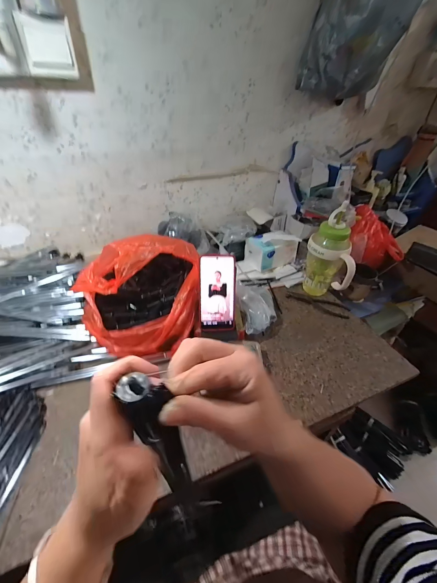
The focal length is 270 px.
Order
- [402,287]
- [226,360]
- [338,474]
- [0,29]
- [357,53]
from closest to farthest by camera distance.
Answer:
1. [226,360]
2. [338,474]
3. [0,29]
4. [357,53]
5. [402,287]

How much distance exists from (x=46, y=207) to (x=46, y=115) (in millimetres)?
218

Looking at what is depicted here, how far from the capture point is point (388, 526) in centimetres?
25.1

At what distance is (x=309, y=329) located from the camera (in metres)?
0.69

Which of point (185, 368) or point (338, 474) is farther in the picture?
point (338, 474)

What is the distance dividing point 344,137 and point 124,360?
3.482 feet

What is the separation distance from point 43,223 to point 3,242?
0.371ft

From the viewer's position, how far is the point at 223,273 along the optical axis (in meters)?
0.57

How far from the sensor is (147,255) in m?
0.59

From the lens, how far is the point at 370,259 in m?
0.93

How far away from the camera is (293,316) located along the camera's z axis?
719 mm

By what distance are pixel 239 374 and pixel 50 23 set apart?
2.233 feet

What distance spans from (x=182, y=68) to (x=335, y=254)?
1.910 ft

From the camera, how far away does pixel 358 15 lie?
0.60 meters

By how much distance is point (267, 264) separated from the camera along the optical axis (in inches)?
32.05

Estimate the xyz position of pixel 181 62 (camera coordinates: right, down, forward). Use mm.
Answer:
(-87, -534, 621)

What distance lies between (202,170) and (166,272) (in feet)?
1.16

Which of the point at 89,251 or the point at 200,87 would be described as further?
the point at 89,251

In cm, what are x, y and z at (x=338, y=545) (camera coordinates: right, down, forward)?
(12.1, 25.5, 26.7)

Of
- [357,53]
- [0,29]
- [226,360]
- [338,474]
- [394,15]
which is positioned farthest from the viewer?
[357,53]

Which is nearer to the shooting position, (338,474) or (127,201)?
(338,474)

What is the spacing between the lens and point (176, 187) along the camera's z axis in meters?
0.81

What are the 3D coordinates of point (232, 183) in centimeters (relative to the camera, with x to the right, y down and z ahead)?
(4.7, -35.3, 86.7)
